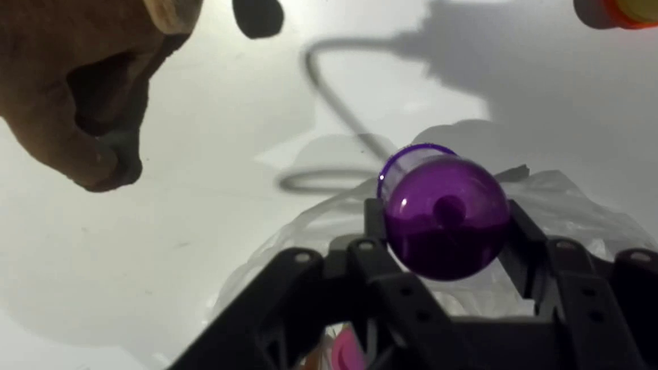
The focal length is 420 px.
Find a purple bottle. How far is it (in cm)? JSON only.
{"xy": [440, 192], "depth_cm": 14.4}
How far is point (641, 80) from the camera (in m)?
0.246
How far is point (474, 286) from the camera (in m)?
0.264
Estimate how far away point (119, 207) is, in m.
0.279
